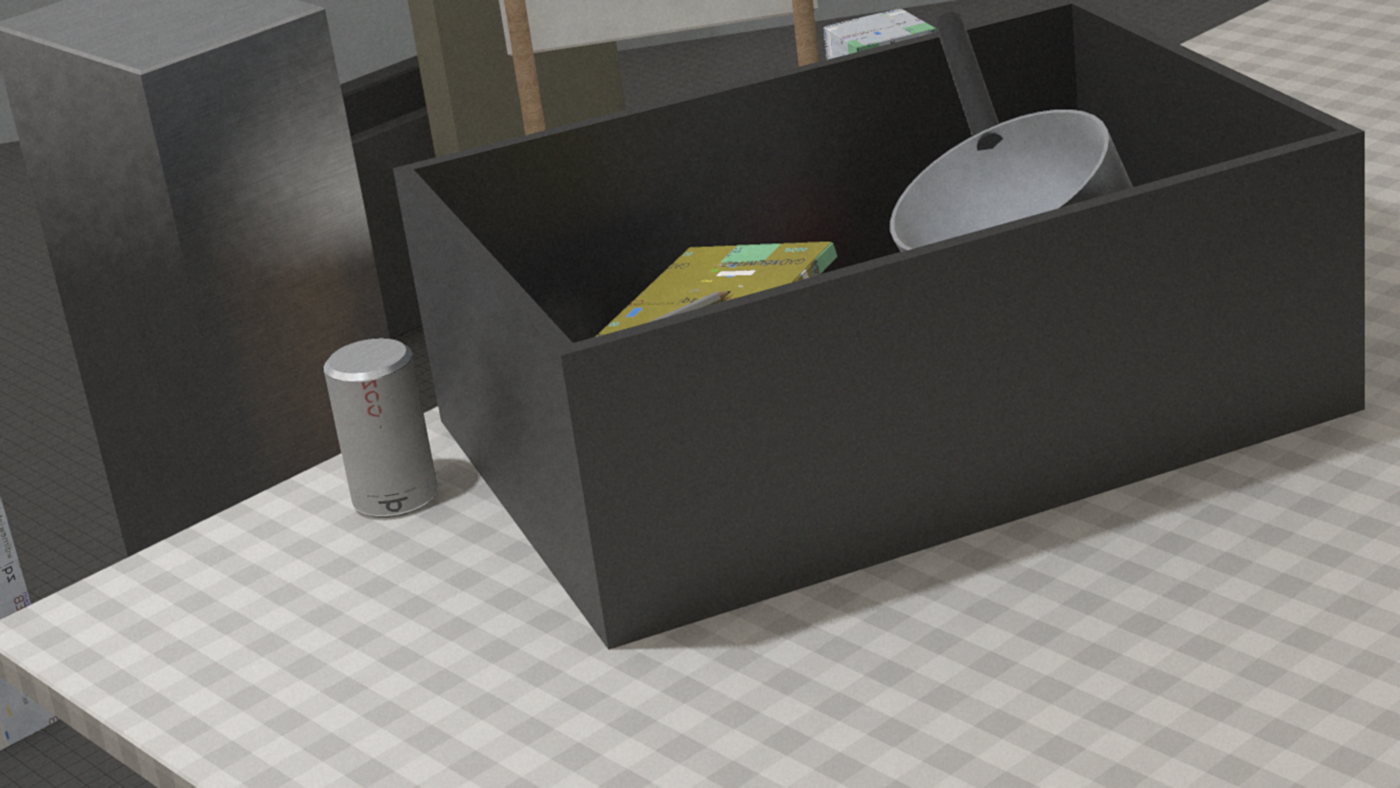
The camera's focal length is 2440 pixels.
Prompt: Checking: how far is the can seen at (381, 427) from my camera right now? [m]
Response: 1.80 metres

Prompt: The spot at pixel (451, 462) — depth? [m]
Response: 1.91 metres

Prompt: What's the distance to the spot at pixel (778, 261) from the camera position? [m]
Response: 1.82 metres

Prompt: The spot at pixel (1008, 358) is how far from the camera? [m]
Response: 1.67 metres

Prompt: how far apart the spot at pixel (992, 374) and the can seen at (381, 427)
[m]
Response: 0.46 metres

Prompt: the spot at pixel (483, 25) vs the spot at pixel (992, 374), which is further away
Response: The spot at pixel (483, 25)

